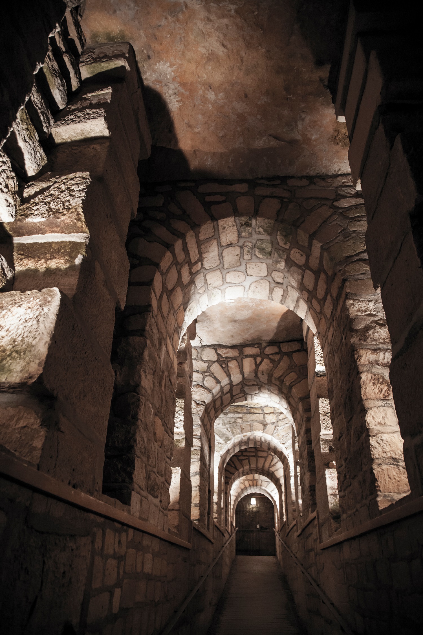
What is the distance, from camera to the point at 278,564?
1237 cm

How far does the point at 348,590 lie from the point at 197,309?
2687 millimetres

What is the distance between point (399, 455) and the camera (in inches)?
96.3

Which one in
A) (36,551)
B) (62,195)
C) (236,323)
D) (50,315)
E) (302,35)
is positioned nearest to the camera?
(36,551)

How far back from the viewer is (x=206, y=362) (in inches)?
247

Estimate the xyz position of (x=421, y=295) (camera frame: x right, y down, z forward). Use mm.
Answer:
(719, -74, 1384)

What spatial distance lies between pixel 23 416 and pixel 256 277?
3.05 metres

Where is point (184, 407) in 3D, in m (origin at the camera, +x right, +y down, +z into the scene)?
(-0.30, 0.97, 4.38)

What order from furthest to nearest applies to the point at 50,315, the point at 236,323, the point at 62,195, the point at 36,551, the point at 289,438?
the point at 289,438 > the point at 236,323 > the point at 62,195 > the point at 50,315 > the point at 36,551

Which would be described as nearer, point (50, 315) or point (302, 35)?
point (50, 315)

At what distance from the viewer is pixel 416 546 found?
1.59m

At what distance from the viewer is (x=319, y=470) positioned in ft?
13.6

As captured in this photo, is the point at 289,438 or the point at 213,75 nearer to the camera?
the point at 213,75

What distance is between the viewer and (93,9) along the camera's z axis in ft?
7.90

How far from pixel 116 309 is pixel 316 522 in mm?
3577

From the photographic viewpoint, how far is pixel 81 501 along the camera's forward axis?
1.47 metres

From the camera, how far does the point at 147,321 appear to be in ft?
9.34

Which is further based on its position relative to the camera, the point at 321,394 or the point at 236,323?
the point at 236,323

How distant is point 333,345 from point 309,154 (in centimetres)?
160

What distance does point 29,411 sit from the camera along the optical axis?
4.28 feet

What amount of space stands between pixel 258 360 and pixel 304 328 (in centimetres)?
110

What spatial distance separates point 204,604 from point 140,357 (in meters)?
3.84

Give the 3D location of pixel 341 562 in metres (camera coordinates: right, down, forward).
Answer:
(0.95, 1.78, 2.93)
